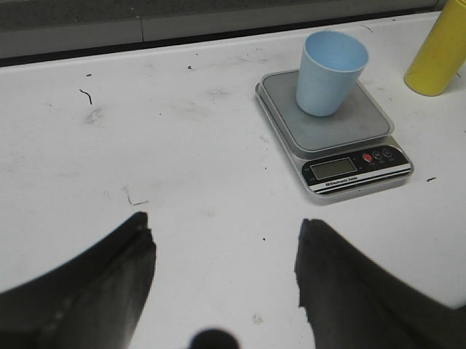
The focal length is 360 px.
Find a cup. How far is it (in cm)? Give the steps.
Location: (333, 59)
Edge pixels: (323, 115), (339, 33)
Size in the image = sqrt((339 - 323)^2 + (115 - 33)^2) = 84 px
True size: about 10.0 cm
Depth = focal length * true size / size in the image = 360 * 10.0 / 84 = 42.9 cm
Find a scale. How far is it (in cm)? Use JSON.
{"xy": [345, 155], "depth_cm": 44.3}
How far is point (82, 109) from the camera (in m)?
0.48
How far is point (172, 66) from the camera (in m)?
0.55
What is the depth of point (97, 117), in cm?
47.6
